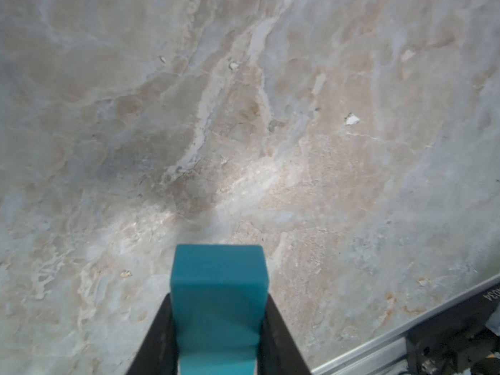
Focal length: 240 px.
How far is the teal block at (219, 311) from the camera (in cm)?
7.4
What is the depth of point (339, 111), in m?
0.14
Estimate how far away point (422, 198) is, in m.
0.17
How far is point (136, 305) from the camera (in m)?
0.15
